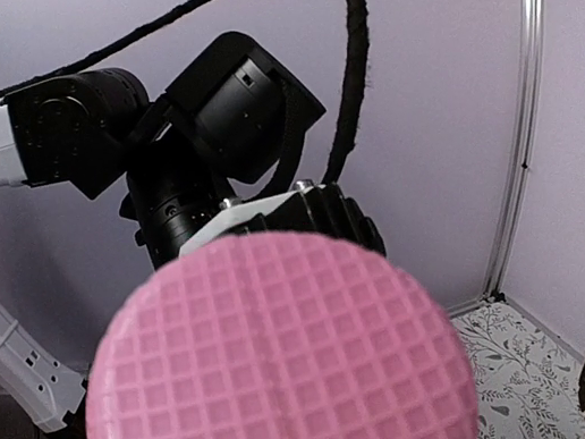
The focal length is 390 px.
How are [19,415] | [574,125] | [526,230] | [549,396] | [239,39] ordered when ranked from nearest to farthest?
[239,39], [19,415], [549,396], [574,125], [526,230]

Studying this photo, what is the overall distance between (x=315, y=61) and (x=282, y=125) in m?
0.344

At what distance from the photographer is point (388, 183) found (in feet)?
1.965

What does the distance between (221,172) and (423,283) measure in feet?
2.023

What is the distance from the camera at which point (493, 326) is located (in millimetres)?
645

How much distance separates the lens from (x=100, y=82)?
0.589 ft

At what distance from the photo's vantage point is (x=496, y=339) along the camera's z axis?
0.612 m

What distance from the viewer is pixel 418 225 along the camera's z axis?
2.154 ft

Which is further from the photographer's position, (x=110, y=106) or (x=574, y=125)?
(x=574, y=125)

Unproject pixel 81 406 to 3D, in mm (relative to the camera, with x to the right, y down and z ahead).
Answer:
(-208, 188, 314)

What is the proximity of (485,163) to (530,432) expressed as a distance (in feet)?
1.542

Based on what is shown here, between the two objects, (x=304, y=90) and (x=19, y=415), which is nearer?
(x=304, y=90)

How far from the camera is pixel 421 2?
49.5 centimetres

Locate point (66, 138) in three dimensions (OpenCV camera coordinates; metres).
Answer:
(-0.118, -0.041, 0.174)

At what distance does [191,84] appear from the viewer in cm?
18.2

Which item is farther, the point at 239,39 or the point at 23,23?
the point at 23,23

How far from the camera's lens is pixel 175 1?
0.400 meters

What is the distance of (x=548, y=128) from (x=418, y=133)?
0.894 ft

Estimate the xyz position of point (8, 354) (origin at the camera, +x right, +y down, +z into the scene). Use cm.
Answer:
(-26.0, 12.7, 27.4)

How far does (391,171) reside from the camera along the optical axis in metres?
0.593

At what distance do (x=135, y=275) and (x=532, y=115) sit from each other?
0.743 m

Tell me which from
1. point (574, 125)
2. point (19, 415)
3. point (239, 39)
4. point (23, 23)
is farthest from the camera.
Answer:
point (574, 125)

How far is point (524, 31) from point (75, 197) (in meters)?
0.793
